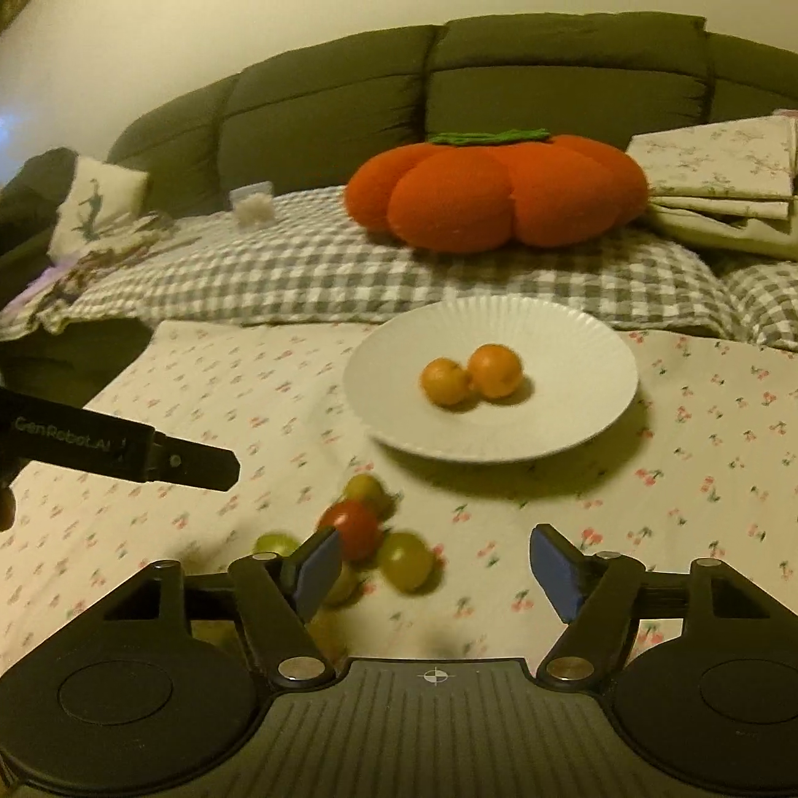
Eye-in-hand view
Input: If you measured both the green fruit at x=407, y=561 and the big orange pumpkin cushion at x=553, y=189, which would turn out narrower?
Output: the green fruit
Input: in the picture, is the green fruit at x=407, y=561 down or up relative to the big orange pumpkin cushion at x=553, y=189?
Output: down
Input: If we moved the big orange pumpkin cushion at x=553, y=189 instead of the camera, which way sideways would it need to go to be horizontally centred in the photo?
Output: left
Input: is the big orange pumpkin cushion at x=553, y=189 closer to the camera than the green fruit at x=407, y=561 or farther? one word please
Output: farther
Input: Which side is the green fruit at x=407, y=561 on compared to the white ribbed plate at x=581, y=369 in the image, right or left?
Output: left
